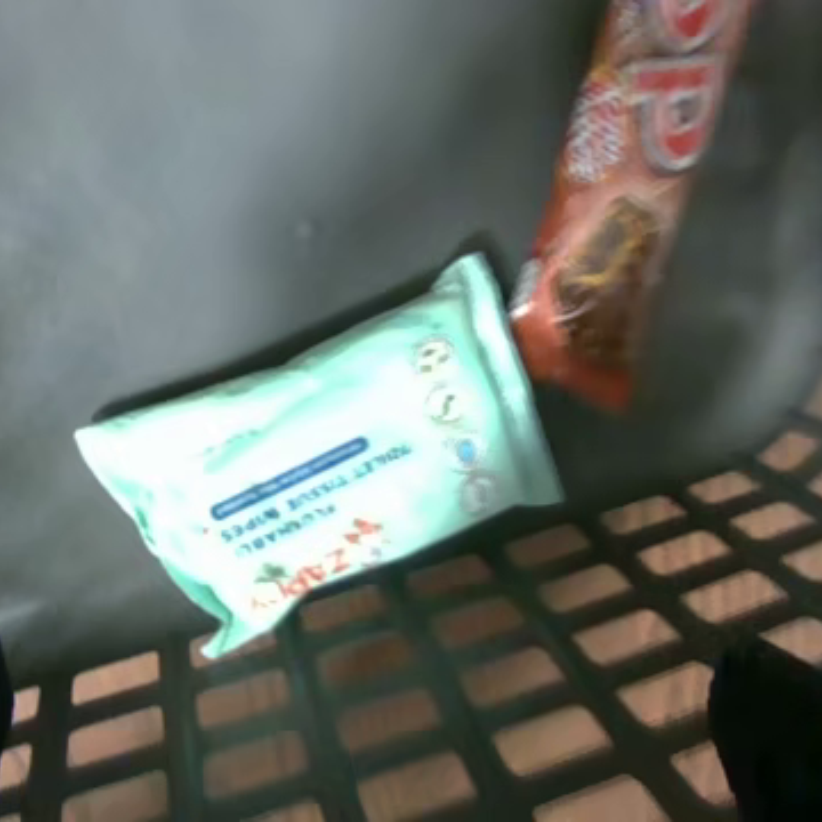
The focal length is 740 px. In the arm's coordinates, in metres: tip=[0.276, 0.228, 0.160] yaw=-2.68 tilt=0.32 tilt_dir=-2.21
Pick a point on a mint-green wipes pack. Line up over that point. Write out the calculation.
Mint-green wipes pack: pixel (311, 469)
Spot straight below the gripper: (227, 402)
Gap right in the picture ≈ 0.022 m
Gap up in the picture ≈ -0.019 m
Picture right, in the arm's axes = (cos(yaw), sin(yaw)) = (cos(-2.68), sin(-2.68)) = (-0.895, -0.445)
Picture up, in the arm's axes = (-sin(yaw), cos(yaw)) = (0.445, -0.895)
Move = gap right × picture right + gap up × picture up = 0.022 × (-0.895, -0.445) + (-0.019) × (0.445, -0.895) = (-0.028, 0.007) m
Goal = tip + move = (0.276, 0.228) + (-0.028, 0.007) = (0.248, 0.235) m
Length of the move = √((-0.028)² + 0.007²) = 0.029 m
Lined up before the move (within 0.02 m)? 0.029 ≥ 0.02, so no
